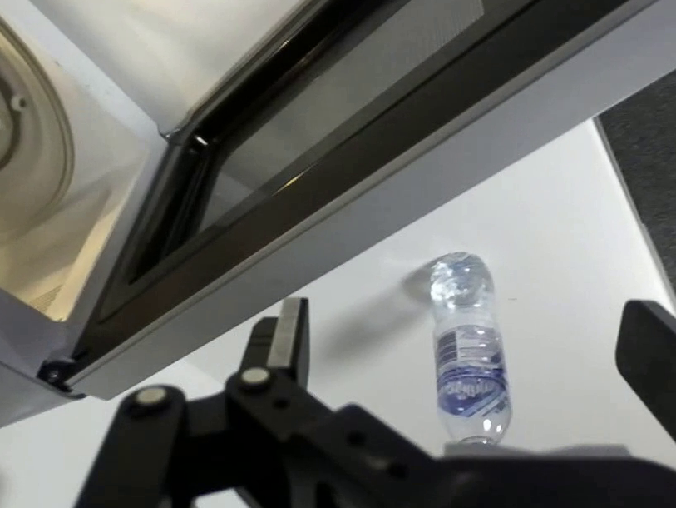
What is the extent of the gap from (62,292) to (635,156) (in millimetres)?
1638

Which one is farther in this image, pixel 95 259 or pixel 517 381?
pixel 517 381

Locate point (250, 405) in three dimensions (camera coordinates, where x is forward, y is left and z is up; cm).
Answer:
(10.7, 1.6, -2.8)

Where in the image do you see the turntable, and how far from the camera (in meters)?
[62,141], 0.443 meters

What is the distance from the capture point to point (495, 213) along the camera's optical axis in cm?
54.5

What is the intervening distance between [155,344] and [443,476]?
0.215m

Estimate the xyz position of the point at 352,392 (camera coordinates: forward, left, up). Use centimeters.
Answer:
(80.9, -2.1, -19.7)

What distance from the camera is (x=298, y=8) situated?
1.340ft

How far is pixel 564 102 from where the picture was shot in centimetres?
15.7

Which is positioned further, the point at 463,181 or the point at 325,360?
the point at 325,360

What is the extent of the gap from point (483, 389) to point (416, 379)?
28.9 centimetres

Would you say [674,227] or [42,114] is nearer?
[42,114]

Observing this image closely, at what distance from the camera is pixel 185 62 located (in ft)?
1.461

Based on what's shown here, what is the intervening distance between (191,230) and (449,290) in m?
0.299

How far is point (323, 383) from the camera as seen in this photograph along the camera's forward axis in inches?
31.32

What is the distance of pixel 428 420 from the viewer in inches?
33.66

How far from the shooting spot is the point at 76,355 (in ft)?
1.044

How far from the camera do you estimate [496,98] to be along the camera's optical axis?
159 mm

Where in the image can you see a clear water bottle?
(471, 366)
